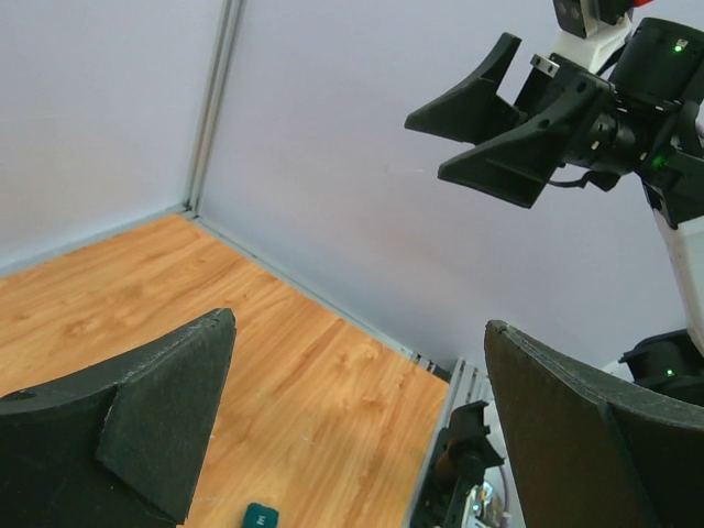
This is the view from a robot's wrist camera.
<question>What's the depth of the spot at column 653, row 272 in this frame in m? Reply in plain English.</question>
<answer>The depth at the spot at column 653, row 272 is 0.734 meters.</answer>
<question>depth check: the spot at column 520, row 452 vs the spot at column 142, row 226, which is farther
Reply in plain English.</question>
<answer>Ranking the spot at column 520, row 452 and the spot at column 142, row 226 by depth, the farther comes out as the spot at column 142, row 226.</answer>
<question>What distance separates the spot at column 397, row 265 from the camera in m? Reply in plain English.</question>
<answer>From the lens, the spot at column 397, row 265 is about 0.916 meters away.</answer>
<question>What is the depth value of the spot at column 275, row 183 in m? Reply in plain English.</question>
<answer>The distance between the lens and the spot at column 275, row 183 is 0.951 meters.</answer>
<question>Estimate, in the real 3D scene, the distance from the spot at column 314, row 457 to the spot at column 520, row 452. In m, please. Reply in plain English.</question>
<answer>The actual distance between the spot at column 314, row 457 and the spot at column 520, row 452 is close to 0.571 meters.</answer>
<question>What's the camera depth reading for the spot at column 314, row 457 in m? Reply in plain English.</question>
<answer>The image puts the spot at column 314, row 457 at a depth of 0.624 meters.</answer>
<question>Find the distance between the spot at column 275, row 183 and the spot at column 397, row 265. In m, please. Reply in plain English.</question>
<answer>The spot at column 275, row 183 and the spot at column 397, row 265 are 0.325 meters apart.</answer>
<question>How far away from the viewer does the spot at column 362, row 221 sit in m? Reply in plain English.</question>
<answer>Along the camera's viewing axis, the spot at column 362, row 221 is 0.907 meters out.</answer>
